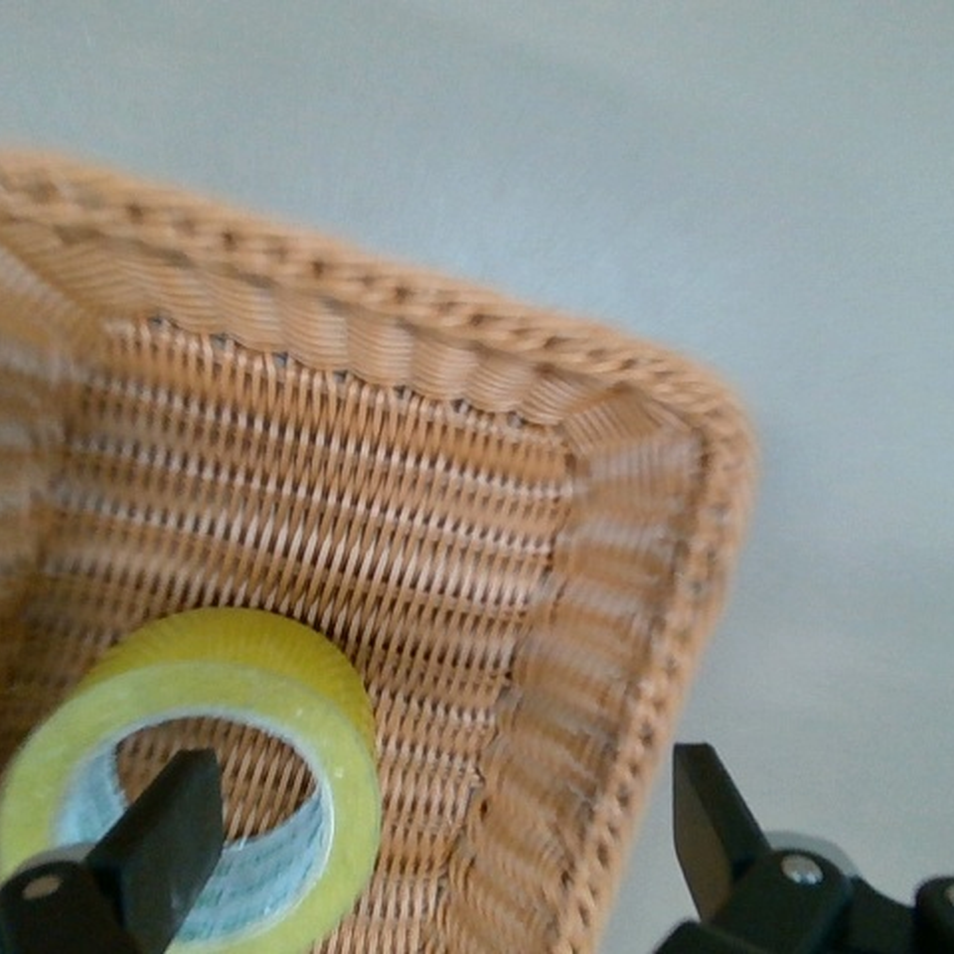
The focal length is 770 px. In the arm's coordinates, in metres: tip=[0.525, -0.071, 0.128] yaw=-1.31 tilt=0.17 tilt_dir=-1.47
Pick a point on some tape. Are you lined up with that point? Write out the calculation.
Tape: at (352, 799)
Spot straight below the gripper: (411, 603)
Offset right in the image: about -0.022 m
Offset up in the image: about -0.043 m
Image right, in the arm's axes = (cos(yaw), sin(yaw)) = (cos(-1.31), sin(-1.31)) = (0.258, -0.966)
Image up, in the arm's axes = (-sin(yaw), cos(yaw)) = (0.966, 0.258)
Move = offset right * image right + offset up * image up = -0.022 * (0.258, -0.966) + (-0.043) * (0.966, 0.258) = (-0.047, 0.010) m
Target = tip + move = (0.525, -0.071) + (-0.047, 0.010) = (0.478, -0.061) m
Length of the move = sqrt((-0.047)^2 + 0.010^2) = 0.048 m
Lined up (within 0.02 m)? 0.048 >= 0.02, so no
